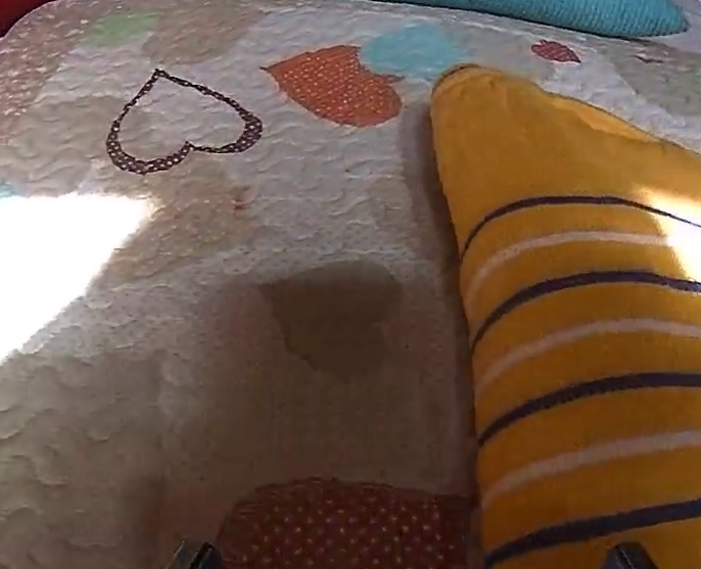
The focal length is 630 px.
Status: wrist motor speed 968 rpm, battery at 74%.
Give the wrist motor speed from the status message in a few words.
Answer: 968 rpm
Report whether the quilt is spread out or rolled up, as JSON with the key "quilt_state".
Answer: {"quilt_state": "spread out"}
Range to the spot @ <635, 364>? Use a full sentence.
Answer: Relative to the camera, the spot @ <635, 364> sits at a depth of 18.1 cm.
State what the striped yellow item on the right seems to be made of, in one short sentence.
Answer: It seems to be made of soft woven or knitted fabric.
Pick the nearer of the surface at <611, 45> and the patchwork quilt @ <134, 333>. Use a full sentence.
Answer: From the camera's viewpoint, the closer of the surface at <611, 45> and the patchwork quilt @ <134, 333> is the patchwork quilt @ <134, 333>.
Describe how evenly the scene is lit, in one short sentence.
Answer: The lighting is uneven, with overexposed bright patches at the left and right edges and dimmer areas elsewhere.
